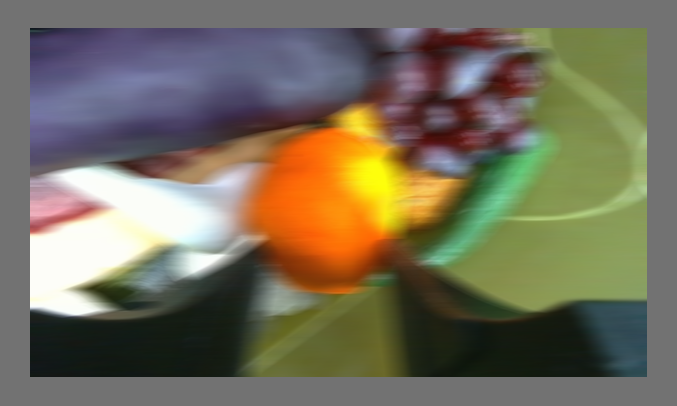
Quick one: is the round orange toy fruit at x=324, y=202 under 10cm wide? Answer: Yes.
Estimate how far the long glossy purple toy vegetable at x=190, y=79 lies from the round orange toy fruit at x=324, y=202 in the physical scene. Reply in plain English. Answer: Looks like 5.9cm.
